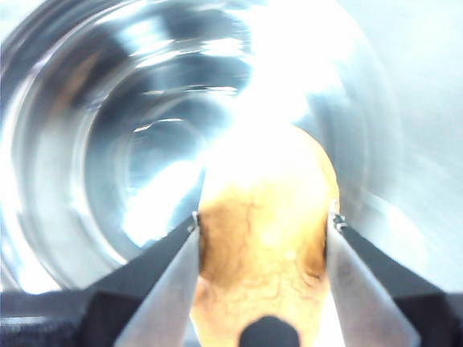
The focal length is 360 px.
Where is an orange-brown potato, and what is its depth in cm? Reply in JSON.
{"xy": [270, 185], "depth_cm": 12.2}
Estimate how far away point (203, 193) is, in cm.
13.0
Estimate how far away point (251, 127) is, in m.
0.134
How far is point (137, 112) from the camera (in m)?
0.296
